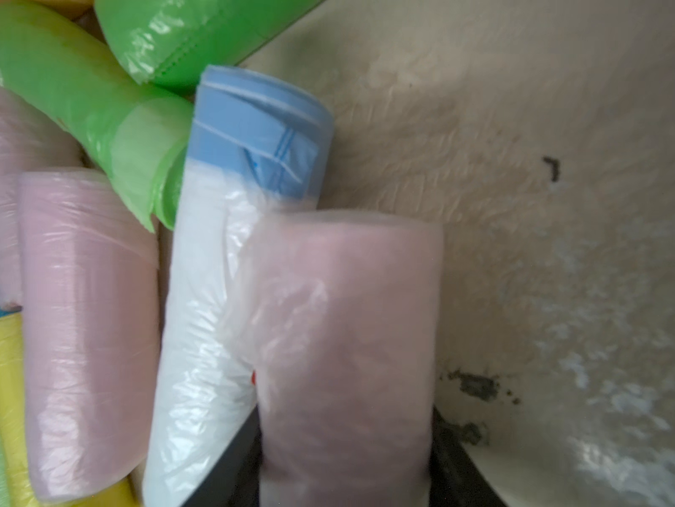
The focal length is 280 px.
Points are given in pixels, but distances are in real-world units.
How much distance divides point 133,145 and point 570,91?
0.480 ft

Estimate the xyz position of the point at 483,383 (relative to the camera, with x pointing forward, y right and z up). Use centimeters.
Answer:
(9.6, 5.0, -4.1)

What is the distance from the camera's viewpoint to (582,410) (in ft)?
0.277

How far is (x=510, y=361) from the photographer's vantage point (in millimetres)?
92

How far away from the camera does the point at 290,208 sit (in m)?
0.083

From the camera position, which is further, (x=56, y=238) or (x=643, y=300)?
(x=56, y=238)

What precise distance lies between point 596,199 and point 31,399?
22.7cm

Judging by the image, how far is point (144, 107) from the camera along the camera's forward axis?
0.107m

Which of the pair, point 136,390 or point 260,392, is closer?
point 260,392

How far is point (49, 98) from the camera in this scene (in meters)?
0.130

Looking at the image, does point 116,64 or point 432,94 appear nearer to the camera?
point 432,94

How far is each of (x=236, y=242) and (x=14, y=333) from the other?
175 millimetres

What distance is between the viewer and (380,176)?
0.108 meters

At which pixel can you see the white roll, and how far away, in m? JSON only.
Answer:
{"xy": [205, 307], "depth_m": 0.087}

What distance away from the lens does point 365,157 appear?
10.9 centimetres

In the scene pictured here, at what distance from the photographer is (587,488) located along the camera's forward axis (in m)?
0.085

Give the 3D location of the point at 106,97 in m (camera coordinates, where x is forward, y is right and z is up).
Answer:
(0.113, -0.091, 0.057)

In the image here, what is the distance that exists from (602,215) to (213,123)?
0.114m
